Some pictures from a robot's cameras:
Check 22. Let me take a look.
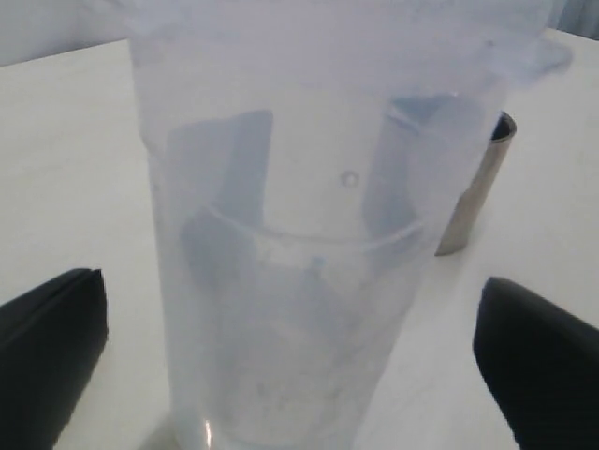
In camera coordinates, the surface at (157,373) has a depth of 191 millimeters.
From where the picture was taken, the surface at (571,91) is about 557 millimeters away.
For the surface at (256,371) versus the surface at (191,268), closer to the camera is the surface at (256,371).
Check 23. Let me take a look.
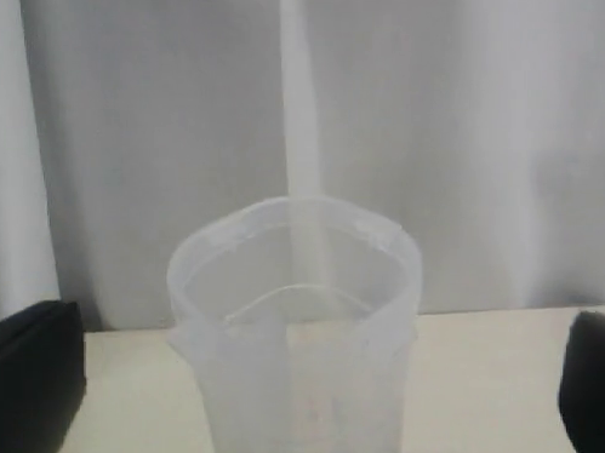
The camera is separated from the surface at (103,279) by 408 millimeters.
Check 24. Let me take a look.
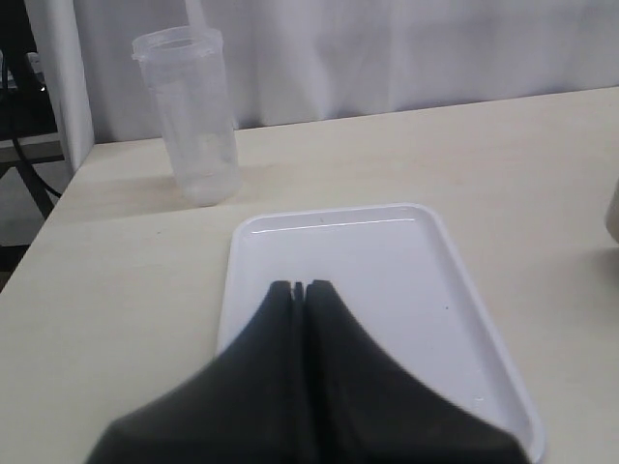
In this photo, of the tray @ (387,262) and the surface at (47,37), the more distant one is the surface at (47,37).
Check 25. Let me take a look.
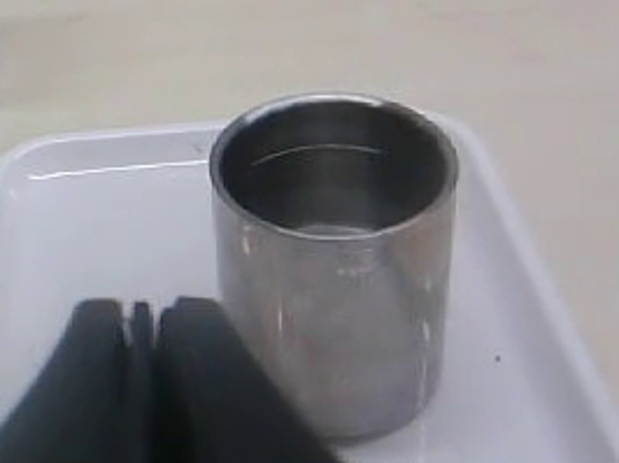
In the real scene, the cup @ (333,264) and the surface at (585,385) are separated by 93 millimeters, point to point.
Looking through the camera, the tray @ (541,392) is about 363 millimeters away.
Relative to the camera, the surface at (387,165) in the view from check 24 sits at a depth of 554 millimeters.
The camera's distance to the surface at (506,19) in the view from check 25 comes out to 550 millimeters.
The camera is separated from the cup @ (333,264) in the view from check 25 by 310 millimeters.
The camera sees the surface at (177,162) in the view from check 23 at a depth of 352 millimeters.
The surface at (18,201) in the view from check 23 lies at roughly 337 millimeters from the camera.
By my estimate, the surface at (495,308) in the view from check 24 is 355 millimeters from the camera.
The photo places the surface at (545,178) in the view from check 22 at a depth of 370 millimeters.
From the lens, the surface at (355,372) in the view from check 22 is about 203 millimeters away.
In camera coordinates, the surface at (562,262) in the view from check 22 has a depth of 285 millimeters.
